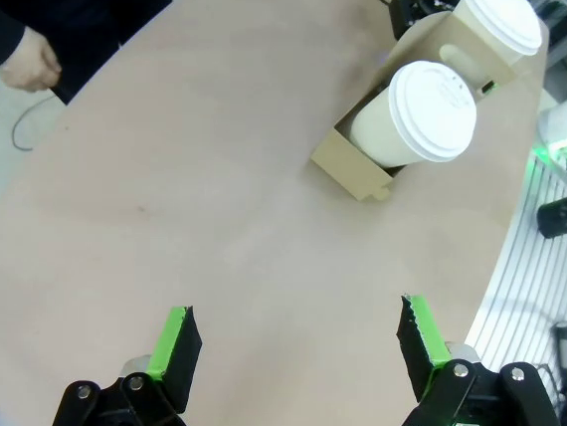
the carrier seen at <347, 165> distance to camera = 15.4 inches
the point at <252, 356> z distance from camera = 14.7 inches
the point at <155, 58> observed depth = 17.0 inches
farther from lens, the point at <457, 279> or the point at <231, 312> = the point at <457, 279>
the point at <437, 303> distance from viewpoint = 16.8 inches
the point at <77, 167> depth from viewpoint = 15.1 inches
